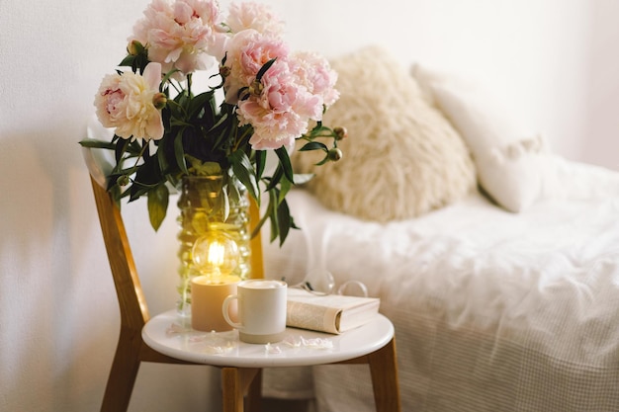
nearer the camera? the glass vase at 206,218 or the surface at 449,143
The glass vase at 206,218.
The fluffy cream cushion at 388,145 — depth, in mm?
Around 2276 mm.
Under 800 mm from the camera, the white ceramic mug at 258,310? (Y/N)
N.
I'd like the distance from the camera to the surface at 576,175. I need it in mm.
Around 2703 mm.
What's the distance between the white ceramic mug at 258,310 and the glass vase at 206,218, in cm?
Around 22 cm.
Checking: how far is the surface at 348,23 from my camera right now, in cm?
Around 255 cm.
